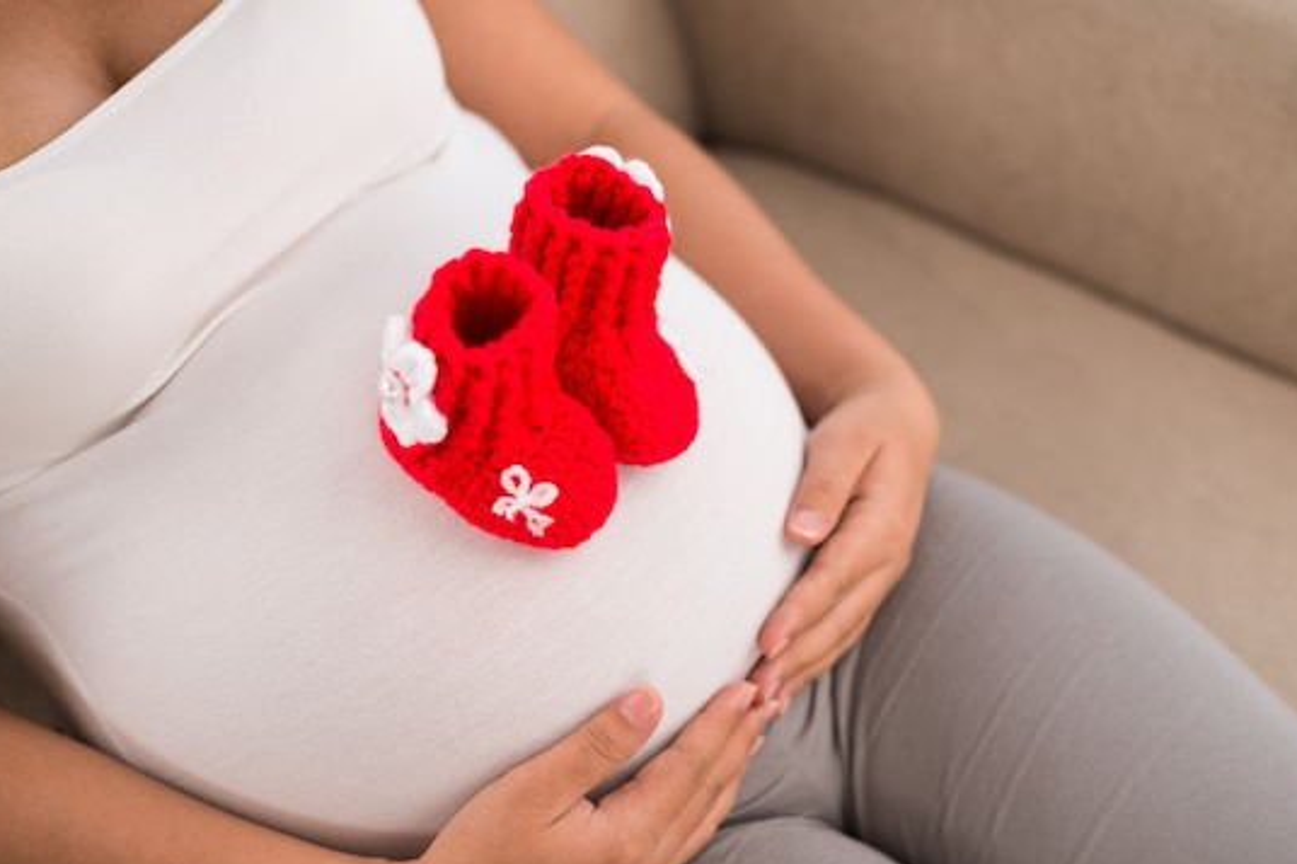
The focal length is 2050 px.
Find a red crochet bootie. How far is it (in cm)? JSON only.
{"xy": [610, 298], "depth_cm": 66.5}
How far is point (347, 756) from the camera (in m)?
0.691
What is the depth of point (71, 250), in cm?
68.8
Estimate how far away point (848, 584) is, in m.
0.759
